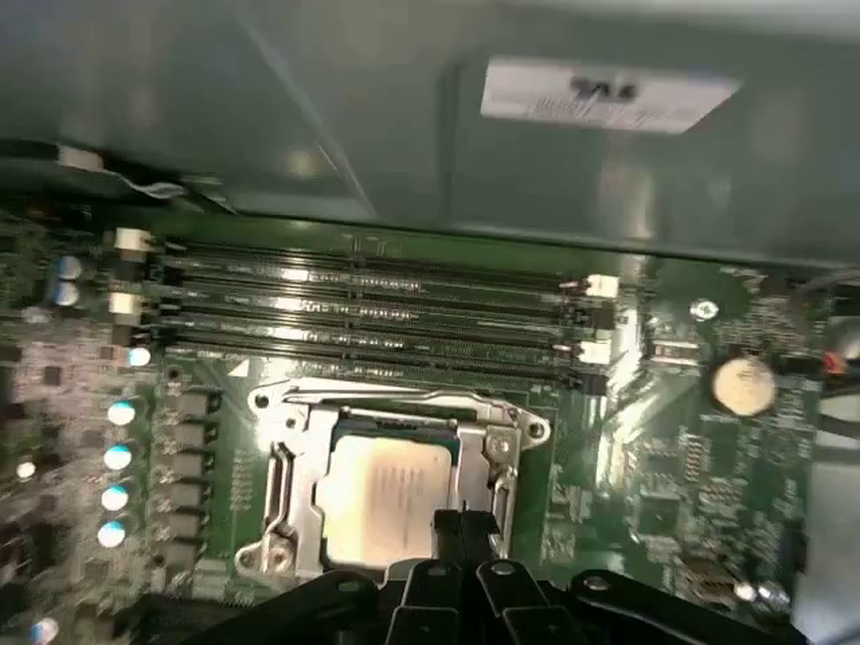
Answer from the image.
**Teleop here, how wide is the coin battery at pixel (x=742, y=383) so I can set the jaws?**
About 0.020 m across.

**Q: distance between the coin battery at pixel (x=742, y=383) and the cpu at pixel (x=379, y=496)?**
Roughly 0.126 m.

